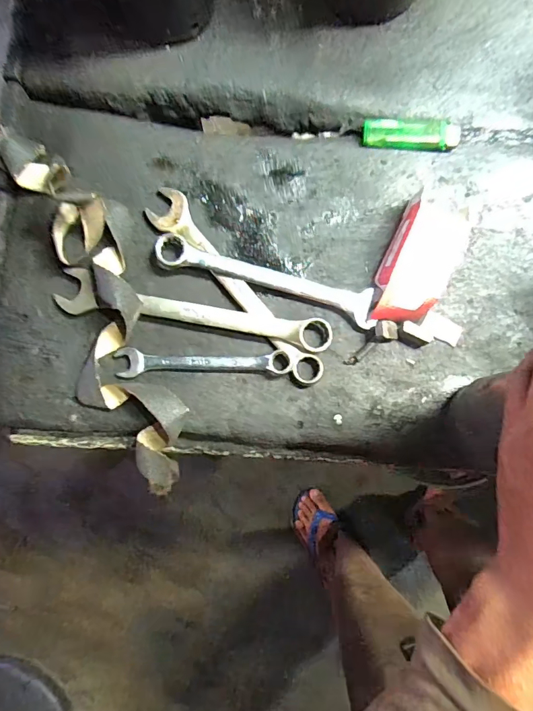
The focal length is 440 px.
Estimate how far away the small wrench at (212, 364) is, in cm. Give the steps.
Edges: (112, 357), (289, 357)
Real size across the view: about 14.6 cm
Size in the image = 289 - 112 = 177 px
Distance from the camera = focal length * real size / size in the image = 440 * 14.6 / 177 = 36.3 cm
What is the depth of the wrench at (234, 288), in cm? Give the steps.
Edges: (158, 192), (323, 372)
Real size across the view: about 20.3 cm
Size in the image = sqrt((323 - 158)^2 + (372 - 192)^2) = 244 px
Distance from the camera = focal length * real size / size in the image = 440 * 20.3 / 244 = 36.6 cm
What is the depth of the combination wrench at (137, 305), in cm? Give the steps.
Edges: (65, 272), (332, 335)
Real size across the view: about 22.5 cm
Size in the image = sqrt((332 - 65)^2 + (335 - 272)^2) = 274 px
Distance from the camera = focal length * real size / size in the image = 440 * 22.5 / 274 = 36.1 cm
